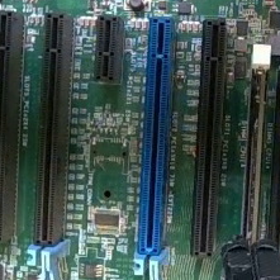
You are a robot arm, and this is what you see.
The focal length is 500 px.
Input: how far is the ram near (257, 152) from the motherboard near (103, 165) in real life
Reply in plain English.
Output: 2.4 inches or so.
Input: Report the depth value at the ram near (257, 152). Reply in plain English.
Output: That's 7.5 inches.
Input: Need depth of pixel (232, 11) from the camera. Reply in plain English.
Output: Maybe 7.5 inches.
